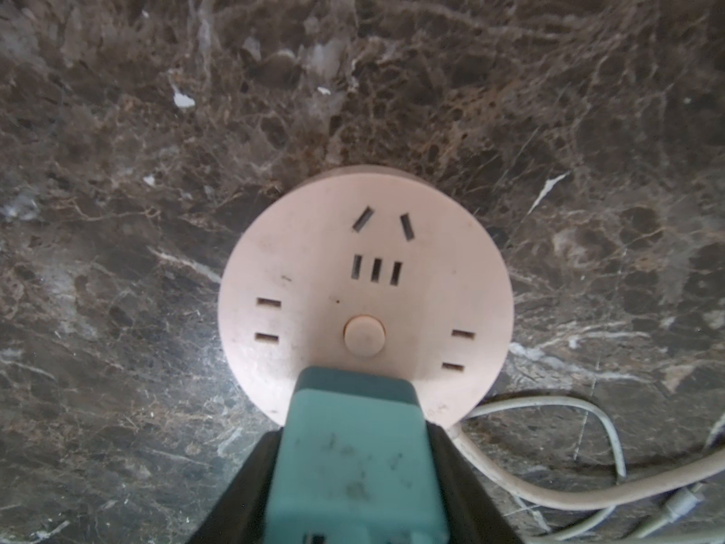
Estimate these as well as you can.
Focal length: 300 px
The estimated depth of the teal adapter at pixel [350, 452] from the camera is 3.0 inches.
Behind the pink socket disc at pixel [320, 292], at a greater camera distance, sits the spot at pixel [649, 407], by 2.1 inches.
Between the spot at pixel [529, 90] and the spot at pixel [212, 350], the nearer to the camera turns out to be the spot at pixel [529, 90].
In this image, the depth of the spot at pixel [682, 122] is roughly 4.3 inches.
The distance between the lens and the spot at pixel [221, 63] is 4.0 inches.
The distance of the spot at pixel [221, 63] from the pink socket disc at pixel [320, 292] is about 3.2 inches.
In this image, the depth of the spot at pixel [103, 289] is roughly 5.1 inches.
